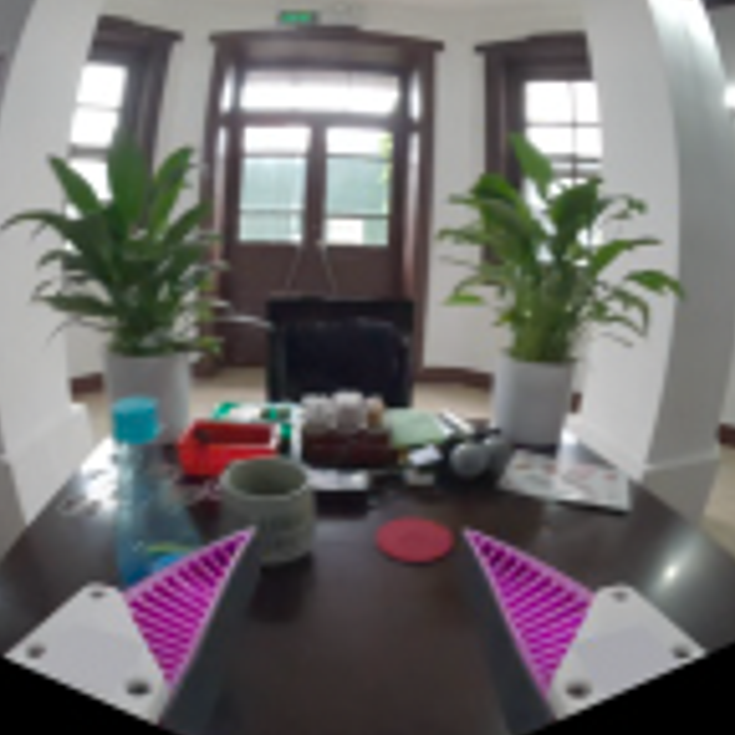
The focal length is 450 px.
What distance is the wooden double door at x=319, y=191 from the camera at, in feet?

13.5

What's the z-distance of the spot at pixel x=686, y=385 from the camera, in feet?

3.5

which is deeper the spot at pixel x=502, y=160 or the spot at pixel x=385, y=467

spot at pixel x=502, y=160

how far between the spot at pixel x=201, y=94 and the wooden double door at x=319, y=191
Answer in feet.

5.1

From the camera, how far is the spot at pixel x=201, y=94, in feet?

11.3

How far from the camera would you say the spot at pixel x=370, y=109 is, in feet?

12.9

